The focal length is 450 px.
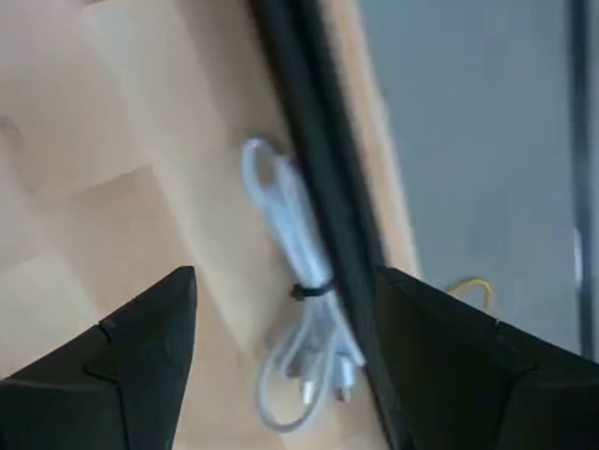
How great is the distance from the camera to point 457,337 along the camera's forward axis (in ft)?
0.245

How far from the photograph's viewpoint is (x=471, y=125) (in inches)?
48.07

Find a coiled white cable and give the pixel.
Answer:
[296, 236]

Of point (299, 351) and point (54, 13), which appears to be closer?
point (54, 13)

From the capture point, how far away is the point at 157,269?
0.581 feet

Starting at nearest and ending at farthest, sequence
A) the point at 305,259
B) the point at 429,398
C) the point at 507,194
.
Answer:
1. the point at 429,398
2. the point at 305,259
3. the point at 507,194

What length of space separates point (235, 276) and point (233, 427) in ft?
0.274

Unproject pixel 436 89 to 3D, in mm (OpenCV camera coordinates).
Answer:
(337, -338, 1150)

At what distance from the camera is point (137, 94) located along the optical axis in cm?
15.0

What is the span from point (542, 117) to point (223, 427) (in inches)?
52.53

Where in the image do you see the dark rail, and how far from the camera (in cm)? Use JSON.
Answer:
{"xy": [316, 175], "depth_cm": 17.3}

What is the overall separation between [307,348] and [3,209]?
135 millimetres

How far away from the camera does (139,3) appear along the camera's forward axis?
0.140 metres

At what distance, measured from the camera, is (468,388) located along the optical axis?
0.073m

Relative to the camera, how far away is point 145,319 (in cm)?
7.4

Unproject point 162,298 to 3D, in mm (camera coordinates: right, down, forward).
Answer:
(-26, 14, 83)

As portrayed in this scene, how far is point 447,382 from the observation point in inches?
3.07

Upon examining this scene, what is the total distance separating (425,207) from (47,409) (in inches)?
50.09

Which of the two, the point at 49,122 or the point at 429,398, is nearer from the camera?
the point at 429,398
